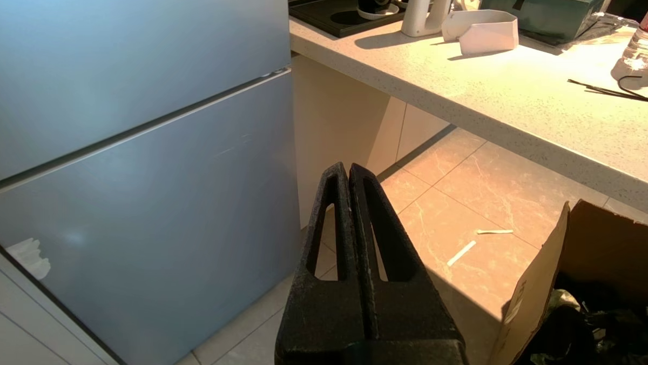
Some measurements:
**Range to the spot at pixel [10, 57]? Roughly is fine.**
~450mm

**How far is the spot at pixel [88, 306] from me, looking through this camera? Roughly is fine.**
~735mm

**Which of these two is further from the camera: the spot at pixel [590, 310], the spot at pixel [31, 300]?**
The spot at pixel [590, 310]

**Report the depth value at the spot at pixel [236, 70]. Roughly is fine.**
~704mm

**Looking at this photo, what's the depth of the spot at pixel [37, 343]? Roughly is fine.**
~800mm

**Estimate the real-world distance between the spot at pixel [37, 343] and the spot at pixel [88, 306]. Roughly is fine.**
~209mm

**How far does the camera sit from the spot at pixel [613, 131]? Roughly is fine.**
~538mm

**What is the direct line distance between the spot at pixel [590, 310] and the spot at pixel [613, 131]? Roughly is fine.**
~921mm

